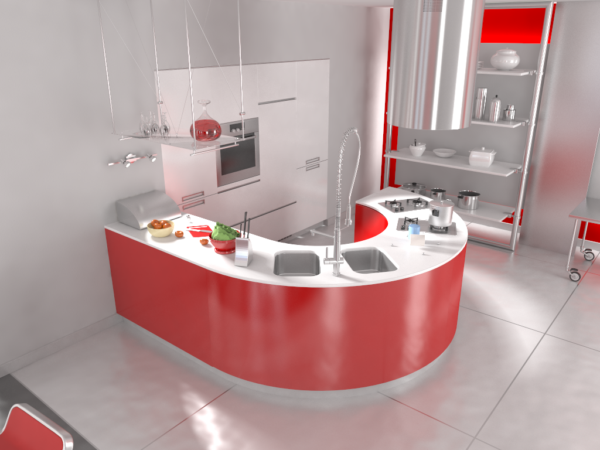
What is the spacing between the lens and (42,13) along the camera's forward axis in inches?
135

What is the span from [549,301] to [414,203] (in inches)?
61.9

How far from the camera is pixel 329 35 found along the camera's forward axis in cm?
581

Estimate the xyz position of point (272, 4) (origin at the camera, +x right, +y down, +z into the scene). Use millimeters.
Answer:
(-264, -2135, 5028)

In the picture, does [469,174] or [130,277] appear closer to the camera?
[130,277]

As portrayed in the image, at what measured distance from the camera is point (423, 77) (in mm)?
3689

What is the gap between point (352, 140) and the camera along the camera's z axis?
6.66m

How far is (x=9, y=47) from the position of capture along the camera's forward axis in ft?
10.9

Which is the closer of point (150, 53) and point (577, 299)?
point (150, 53)

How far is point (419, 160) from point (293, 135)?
59.4 inches

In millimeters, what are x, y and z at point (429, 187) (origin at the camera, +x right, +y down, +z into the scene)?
(1666, -485, 6669)

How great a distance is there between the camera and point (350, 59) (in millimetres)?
6233

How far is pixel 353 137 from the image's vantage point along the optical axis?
262 inches

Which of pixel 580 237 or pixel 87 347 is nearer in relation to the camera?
pixel 87 347

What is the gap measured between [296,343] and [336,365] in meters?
0.30

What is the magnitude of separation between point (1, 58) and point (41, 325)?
191 centimetres

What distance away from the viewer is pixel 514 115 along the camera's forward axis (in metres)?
5.51

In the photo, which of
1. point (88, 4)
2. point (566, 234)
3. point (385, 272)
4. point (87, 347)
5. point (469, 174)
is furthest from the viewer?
point (469, 174)

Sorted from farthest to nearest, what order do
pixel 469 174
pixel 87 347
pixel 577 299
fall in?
pixel 469 174, pixel 577 299, pixel 87 347

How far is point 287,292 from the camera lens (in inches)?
126

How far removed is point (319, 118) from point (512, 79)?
2152 millimetres

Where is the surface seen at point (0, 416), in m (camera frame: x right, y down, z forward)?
(-1.93, 1.23, 3.35)

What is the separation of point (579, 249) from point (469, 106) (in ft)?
10.0
